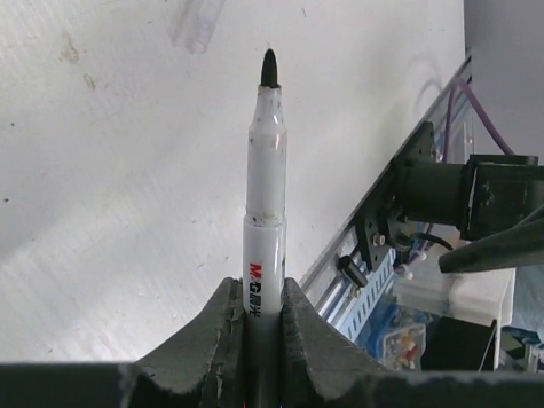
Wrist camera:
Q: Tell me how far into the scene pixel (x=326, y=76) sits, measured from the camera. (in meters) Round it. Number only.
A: 0.33
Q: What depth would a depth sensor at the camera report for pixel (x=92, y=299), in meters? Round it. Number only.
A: 0.19
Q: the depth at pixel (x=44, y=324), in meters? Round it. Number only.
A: 0.18
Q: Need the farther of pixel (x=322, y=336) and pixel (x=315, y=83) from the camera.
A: pixel (x=315, y=83)
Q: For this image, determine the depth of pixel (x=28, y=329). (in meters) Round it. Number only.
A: 0.17
